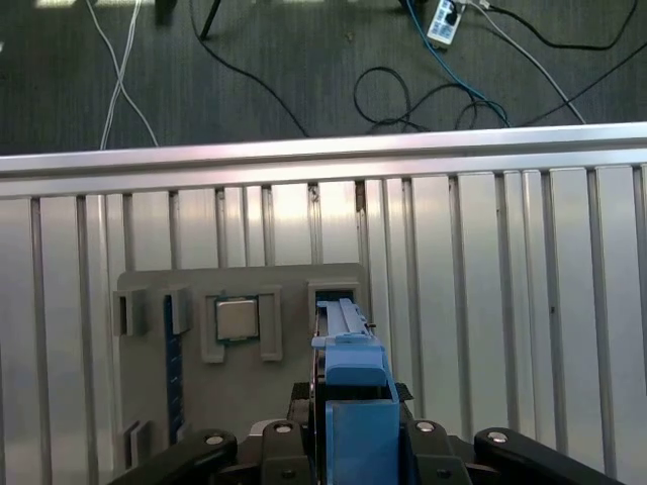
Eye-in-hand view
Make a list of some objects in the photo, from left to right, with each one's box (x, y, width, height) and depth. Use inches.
gray plastic board: [113, 264, 255, 204], 13.0 in
silver CPU chip: [216, 299, 43, 42], 12.7 in
white power strip: [427, 0, 38, 48], 46.2 in

